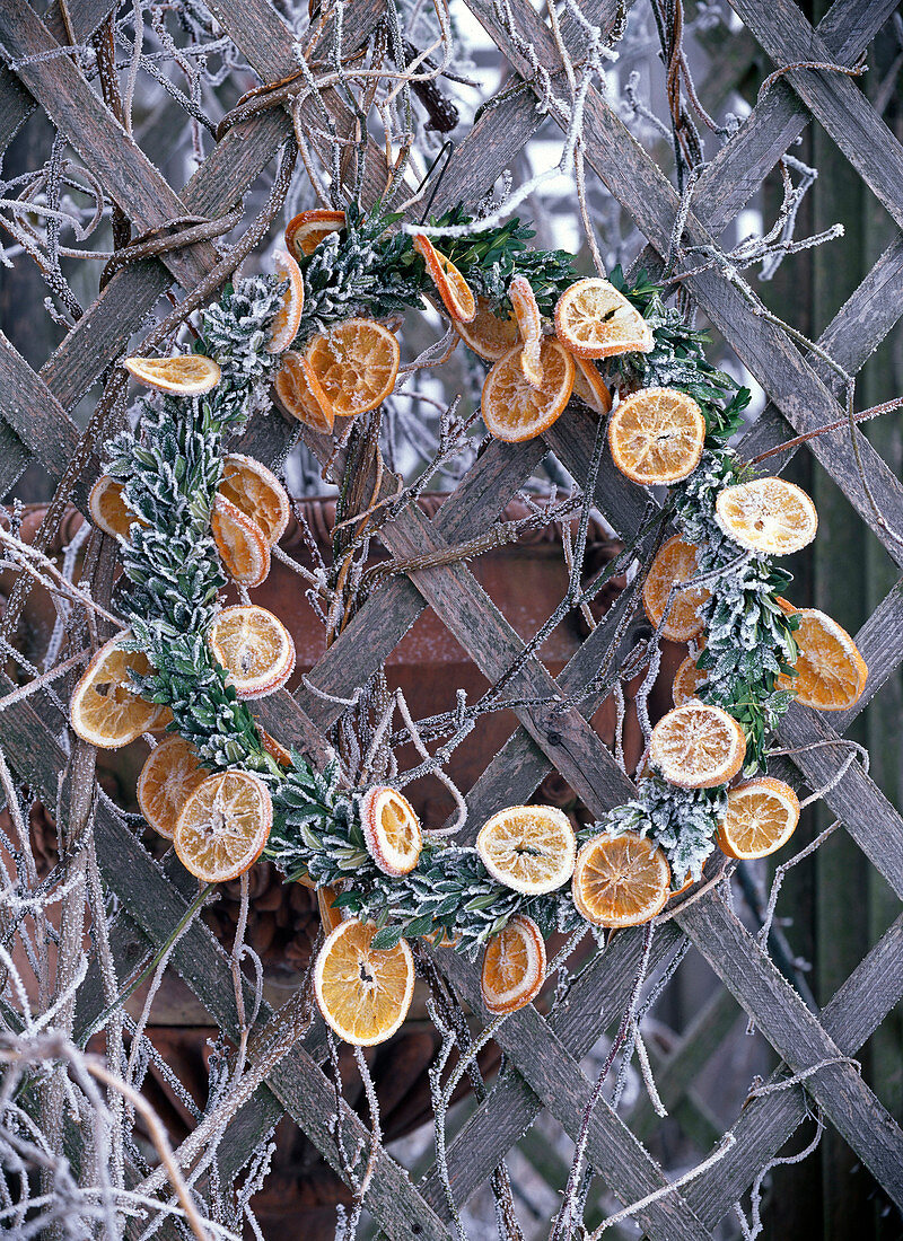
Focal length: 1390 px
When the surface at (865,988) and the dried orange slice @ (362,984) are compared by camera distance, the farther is the surface at (865,988).
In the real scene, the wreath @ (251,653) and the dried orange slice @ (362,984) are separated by 20.5 centimeters, point to point.
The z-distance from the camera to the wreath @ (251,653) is 82.7 centimeters.
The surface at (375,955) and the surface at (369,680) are 17.3 centimeters apart.
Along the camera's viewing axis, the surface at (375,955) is 82.4 centimeters out.
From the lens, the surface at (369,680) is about 89.0 centimeters away.
